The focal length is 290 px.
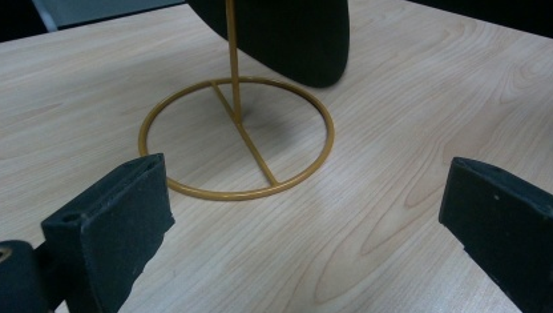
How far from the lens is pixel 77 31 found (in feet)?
1.31

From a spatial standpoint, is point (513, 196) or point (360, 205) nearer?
point (513, 196)

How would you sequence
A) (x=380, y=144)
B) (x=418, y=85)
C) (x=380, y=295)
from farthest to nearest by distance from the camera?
1. (x=418, y=85)
2. (x=380, y=144)
3. (x=380, y=295)

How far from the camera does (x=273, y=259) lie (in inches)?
6.34

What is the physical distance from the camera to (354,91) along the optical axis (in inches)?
11.58

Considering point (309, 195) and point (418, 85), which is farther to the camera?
point (418, 85)

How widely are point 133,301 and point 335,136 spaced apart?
7.04 inches

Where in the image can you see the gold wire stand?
(235, 133)

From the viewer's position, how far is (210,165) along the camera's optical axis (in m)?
0.21

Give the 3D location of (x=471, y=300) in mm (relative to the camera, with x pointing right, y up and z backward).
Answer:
(100, -74, -146)

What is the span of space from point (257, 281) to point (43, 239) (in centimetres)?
12.8

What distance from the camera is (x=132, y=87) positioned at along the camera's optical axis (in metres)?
0.29

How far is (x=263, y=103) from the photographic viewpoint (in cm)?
27.5

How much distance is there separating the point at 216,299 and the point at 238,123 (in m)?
0.14

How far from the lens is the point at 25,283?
4.9cm

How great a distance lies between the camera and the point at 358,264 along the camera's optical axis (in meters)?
0.16

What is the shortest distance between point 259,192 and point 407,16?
1.441 feet

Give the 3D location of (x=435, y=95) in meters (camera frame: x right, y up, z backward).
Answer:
(0.161, 0.062, -0.291)
